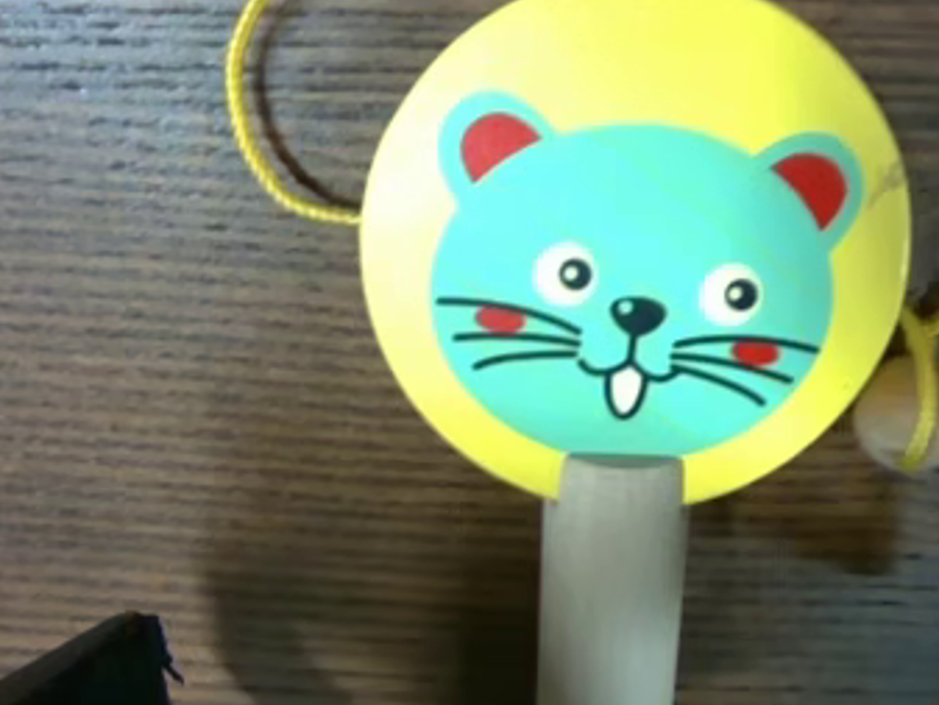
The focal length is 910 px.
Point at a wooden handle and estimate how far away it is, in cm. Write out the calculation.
Location: (617, 516)
Opposite edges: (541, 646), (675, 651)
Apparent size = √((675 − 541)² + (651 − 646)²) = 134 px
Real size ≈ 1.4 cm
Distance from the camera = focal length × real size ÷ apparent size = 910 × 1.4 ÷ 134 = 9.5 cm
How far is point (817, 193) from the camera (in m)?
0.081
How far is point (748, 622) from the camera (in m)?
0.110
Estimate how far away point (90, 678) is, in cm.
8.0
